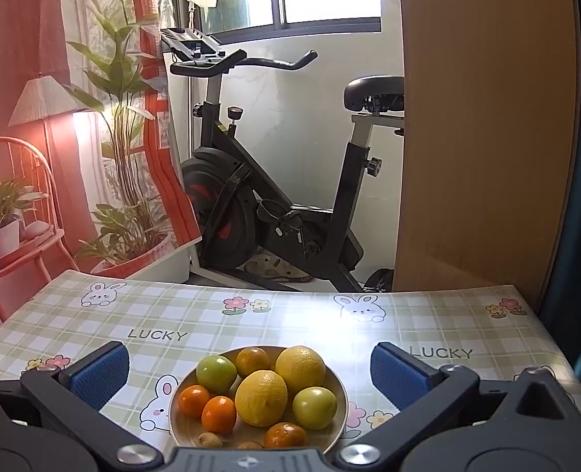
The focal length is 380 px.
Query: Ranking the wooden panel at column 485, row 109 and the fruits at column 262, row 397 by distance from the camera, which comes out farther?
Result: the wooden panel
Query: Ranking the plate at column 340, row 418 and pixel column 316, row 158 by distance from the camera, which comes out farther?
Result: pixel column 316, row 158
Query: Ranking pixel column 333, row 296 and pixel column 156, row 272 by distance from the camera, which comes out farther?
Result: pixel column 156, row 272
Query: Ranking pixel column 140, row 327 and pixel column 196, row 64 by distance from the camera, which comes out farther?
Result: pixel column 196, row 64
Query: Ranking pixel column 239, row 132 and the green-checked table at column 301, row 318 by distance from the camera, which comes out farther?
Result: pixel column 239, row 132
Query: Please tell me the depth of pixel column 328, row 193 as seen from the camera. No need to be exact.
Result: 1.50 m
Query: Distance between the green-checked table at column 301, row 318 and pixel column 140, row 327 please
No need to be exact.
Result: 0.24 m
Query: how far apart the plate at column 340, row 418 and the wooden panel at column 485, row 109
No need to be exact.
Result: 0.50 m
